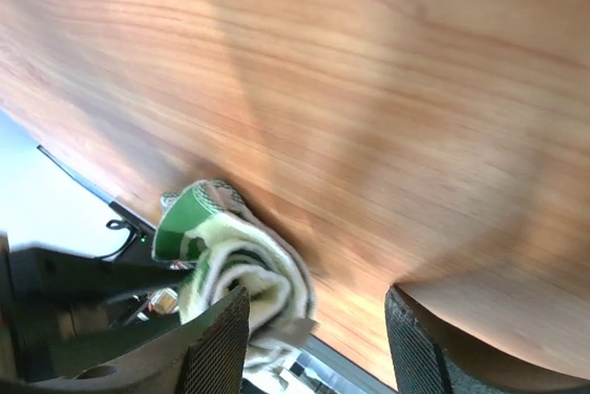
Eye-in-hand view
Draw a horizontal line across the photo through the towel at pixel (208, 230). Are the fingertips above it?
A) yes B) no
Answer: B
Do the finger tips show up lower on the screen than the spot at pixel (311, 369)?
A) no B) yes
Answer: A
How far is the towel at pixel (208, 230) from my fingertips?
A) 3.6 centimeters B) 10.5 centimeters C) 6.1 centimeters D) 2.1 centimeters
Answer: C
